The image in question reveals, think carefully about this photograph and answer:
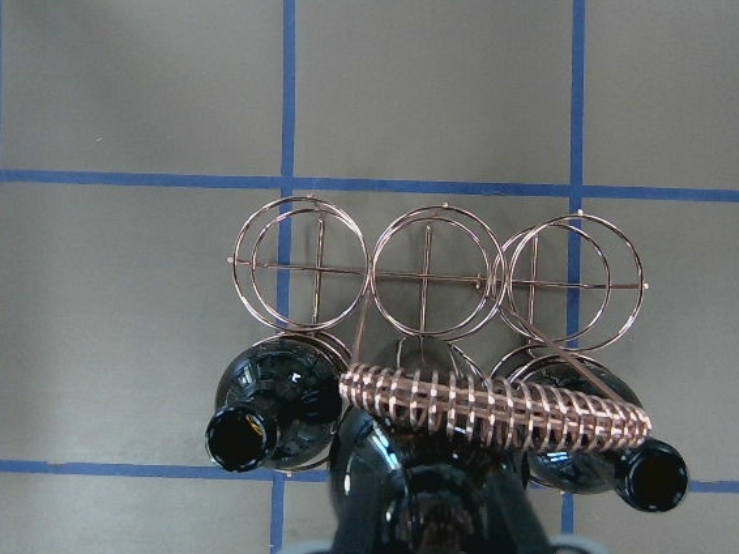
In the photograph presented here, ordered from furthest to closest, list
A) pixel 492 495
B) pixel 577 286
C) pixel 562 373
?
pixel 577 286 → pixel 562 373 → pixel 492 495

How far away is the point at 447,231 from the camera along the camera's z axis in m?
0.494

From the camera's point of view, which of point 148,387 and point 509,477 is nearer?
point 509,477

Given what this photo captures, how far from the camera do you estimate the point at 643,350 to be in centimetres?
48.8

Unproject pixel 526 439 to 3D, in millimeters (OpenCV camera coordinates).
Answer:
(49, 51, 186)

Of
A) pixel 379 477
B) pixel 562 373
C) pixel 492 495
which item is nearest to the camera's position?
pixel 492 495

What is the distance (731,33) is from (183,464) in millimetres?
575

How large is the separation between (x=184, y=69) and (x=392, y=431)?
1.332 feet

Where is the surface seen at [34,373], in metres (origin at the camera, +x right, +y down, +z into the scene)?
(-0.276, 0.079, 0.506)

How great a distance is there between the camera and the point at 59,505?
1.657 ft

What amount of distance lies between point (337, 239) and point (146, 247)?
0.514 feet

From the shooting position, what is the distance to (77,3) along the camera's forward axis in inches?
19.88

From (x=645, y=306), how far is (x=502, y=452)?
35.1 cm

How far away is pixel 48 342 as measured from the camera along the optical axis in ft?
1.659

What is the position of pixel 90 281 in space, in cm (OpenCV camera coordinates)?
(-22.9, 0.4, 50.5)

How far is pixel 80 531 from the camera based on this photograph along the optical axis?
1.655ft

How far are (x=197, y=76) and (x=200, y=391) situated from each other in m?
0.258

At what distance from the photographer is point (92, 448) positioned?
504 mm

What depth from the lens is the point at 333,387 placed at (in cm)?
33.2

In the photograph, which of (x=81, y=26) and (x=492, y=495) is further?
(x=81, y=26)

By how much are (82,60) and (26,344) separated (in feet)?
0.780

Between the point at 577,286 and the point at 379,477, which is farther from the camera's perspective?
the point at 577,286

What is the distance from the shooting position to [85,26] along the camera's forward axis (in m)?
0.505
